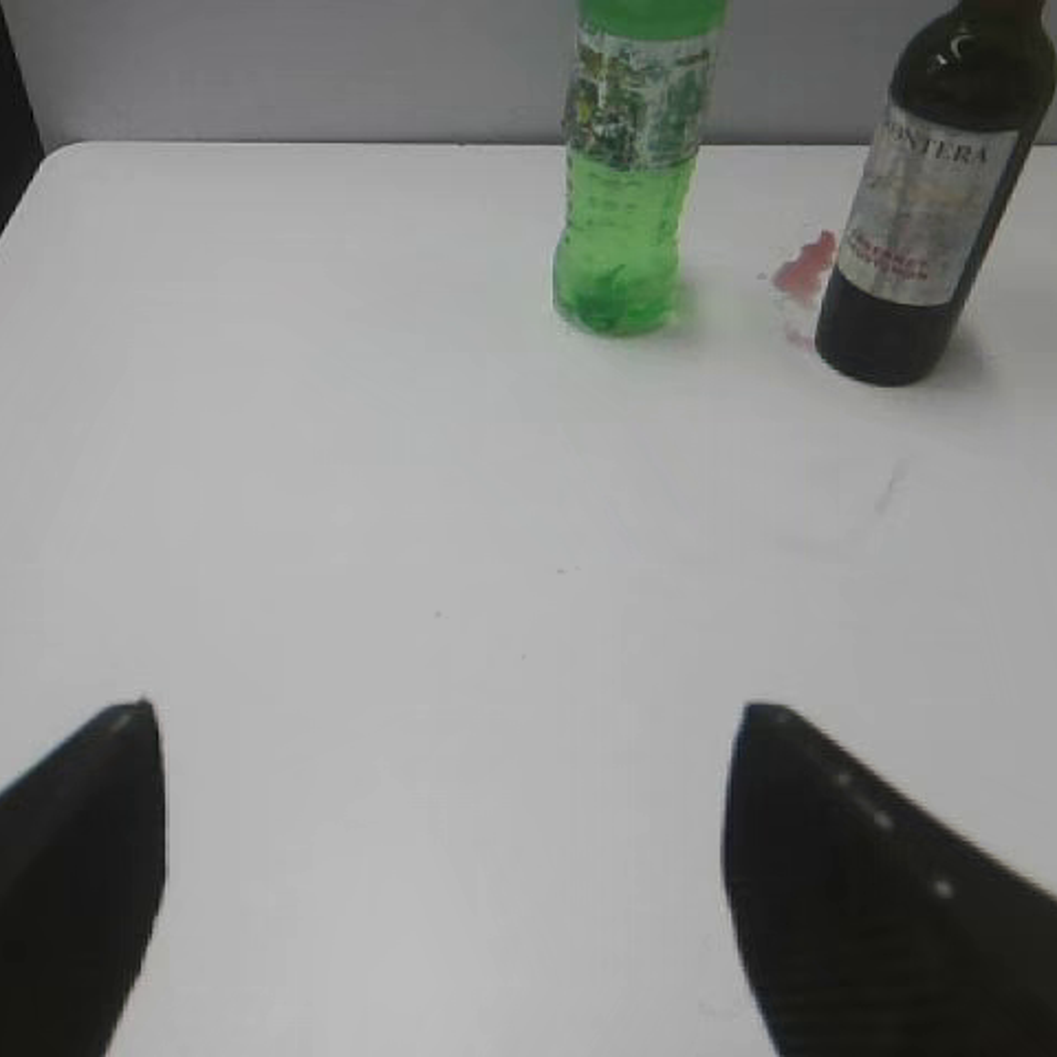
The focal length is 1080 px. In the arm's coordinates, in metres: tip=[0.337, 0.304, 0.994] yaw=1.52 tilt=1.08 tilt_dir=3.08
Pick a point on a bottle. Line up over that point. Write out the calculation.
Bottle: pixel (976, 78)
Going straight down, the gripper lands: below the picture
Gap right in the picture ≈ 0.200 m
Gap up in the picture ≈ 0.325 m
Picture right, in the arm's axes = (cos(yaw), sin(yaw)) = (cos(1.52), sin(1.52)) = (0.051, 0.999)
Picture up, in the arm's axes = (-sin(yaw), cos(yaw)) = (-0.999, 0.051)
Move = gap right × picture right + gap up × picture up = 0.200 × (0.051, 0.999) + 0.325 × (-0.999, 0.051) = (-0.314, 0.216) m
Goal = tip + move = (0.337, 0.304) + (-0.314, 0.216) = (0.023, 0.520) m
Length of the move = √((-0.314)² + 0.216²) = 0.381 m
Lined up before the move (within 0.02 m)? 0.381 ≥ 0.02, so no
